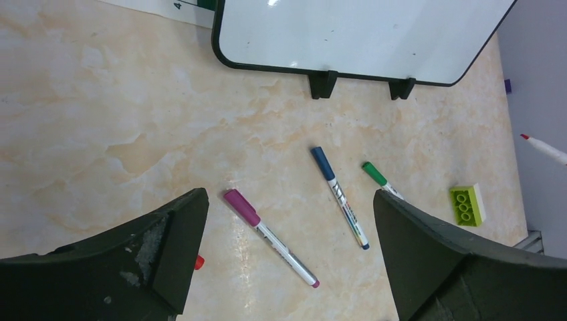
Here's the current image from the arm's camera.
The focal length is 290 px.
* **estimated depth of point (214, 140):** 26.4 centimetres.
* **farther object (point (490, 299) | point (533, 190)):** Point (533, 190).
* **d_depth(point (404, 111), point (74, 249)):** 36.1 centimetres.
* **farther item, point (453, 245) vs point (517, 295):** Point (453, 245).
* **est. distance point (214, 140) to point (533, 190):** 79.4 centimetres.
